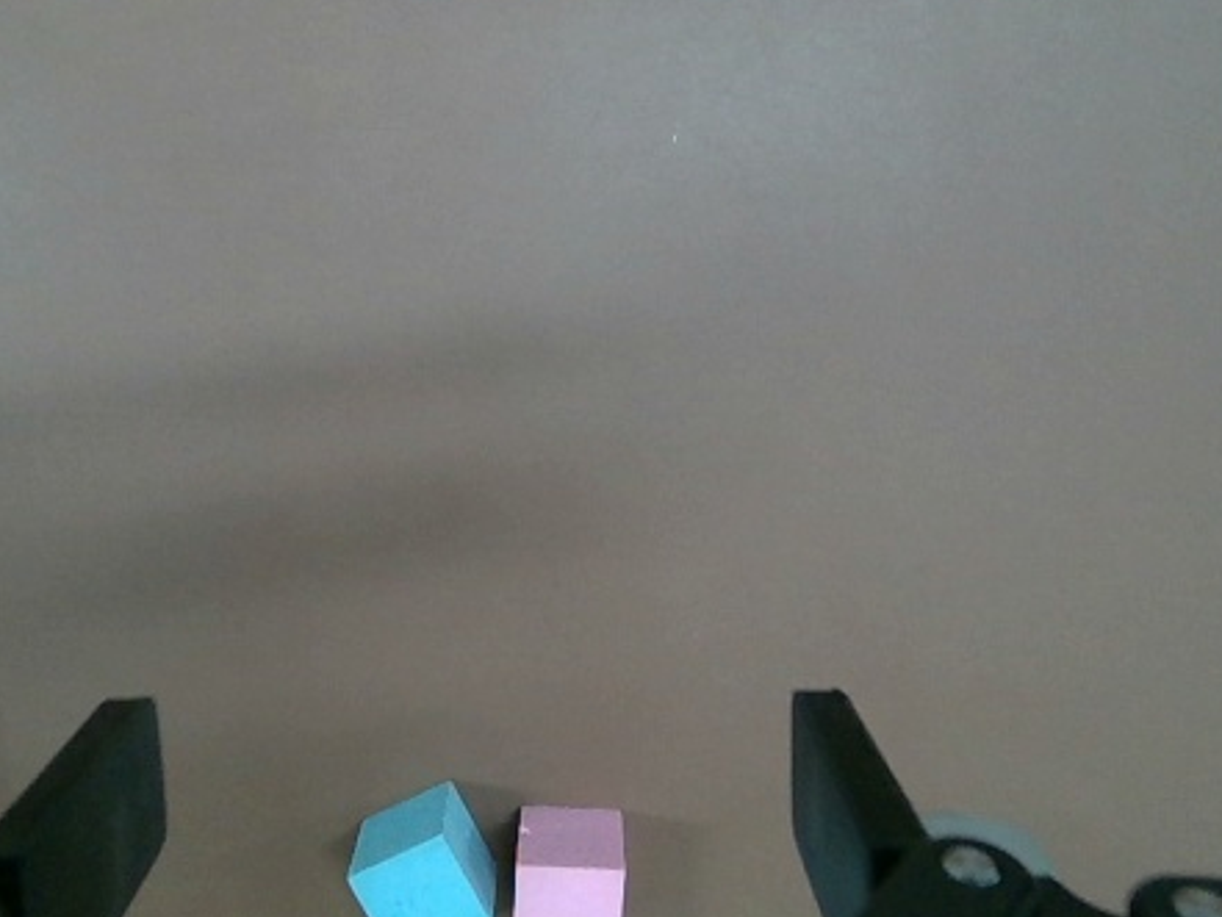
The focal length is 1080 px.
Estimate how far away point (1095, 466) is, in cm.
59.9
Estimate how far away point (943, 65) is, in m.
0.576
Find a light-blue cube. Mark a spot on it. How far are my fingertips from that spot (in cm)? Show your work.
Where the fingertips would meet: pixel (479, 708), depth ≈ 16.4 cm
Light-blue cube: pixel (422, 865), depth ≈ 57.7 cm
Ahead = object depth - fingertip depth = 57.7 - 16.4 = 41.3 cm
Right of the fingertips ≈ -5.8 cm
Down from the fingertips ≈ 23.7 cm
Distance = sqrt(ahead^2 + right^2 + down^2) = sqrt(41.3^2 + (-5.8)^2 + 23.7^2) = 48.0 cm
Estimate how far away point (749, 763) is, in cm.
62.6
